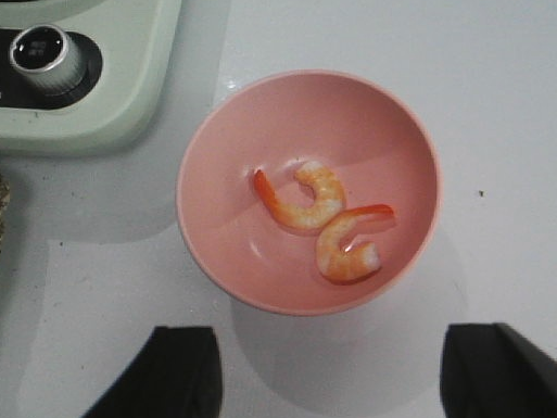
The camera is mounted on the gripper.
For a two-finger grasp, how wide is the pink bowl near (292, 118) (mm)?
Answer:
132 millimetres.
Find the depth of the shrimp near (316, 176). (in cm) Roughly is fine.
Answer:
32 centimetres.
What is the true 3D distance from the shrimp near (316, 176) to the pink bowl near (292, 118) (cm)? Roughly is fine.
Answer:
4 centimetres.
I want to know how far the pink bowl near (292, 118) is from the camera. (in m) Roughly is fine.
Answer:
0.31 metres.
